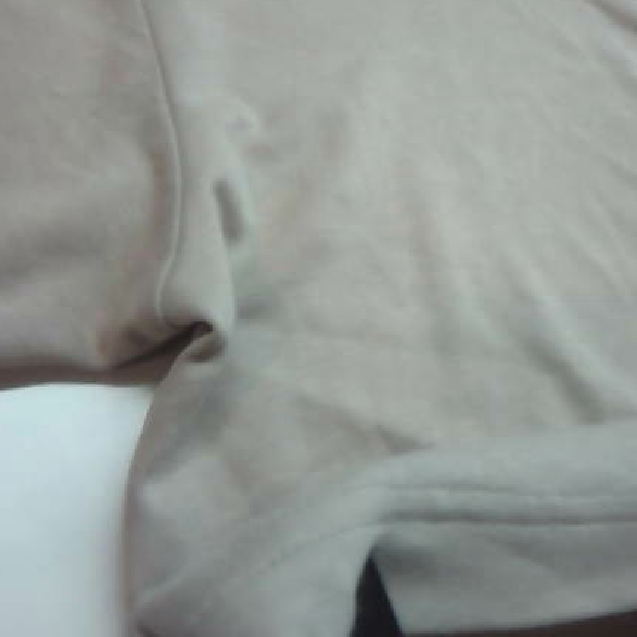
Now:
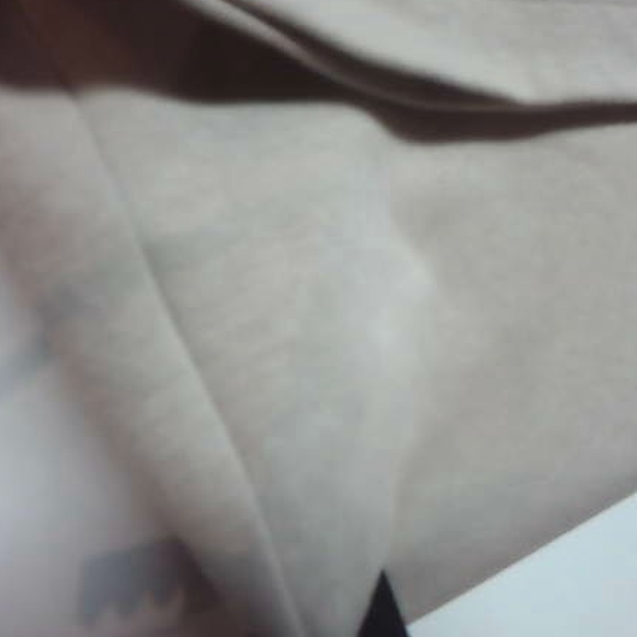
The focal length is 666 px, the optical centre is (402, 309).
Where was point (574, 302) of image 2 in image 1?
out of view
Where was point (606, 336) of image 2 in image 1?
out of view
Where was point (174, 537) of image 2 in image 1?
out of view
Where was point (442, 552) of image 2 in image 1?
out of view
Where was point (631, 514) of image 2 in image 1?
out of view
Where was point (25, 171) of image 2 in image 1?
out of view
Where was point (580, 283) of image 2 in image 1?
out of view
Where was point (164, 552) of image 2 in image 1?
out of view
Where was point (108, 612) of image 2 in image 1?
out of view
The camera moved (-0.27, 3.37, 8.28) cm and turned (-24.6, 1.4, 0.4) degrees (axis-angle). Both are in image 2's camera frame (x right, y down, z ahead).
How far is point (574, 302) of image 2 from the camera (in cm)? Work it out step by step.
Same point in image 1: out of view, so can't triangulate
Estimated depth: about 14.1 cm
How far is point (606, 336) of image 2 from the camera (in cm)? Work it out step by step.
Same point in image 1: out of view, so can't triangulate
Estimated depth: about 14.3 cm
